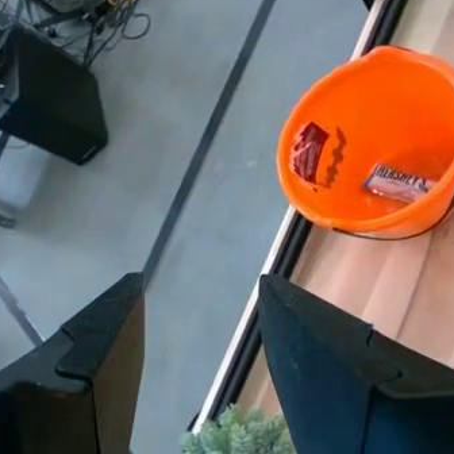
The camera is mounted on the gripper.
Question: How far are you from the orange basket at pixel (x=381, y=145)? Measure from the fingertips. Write numbers in words.
Answer: forty-five centimetres

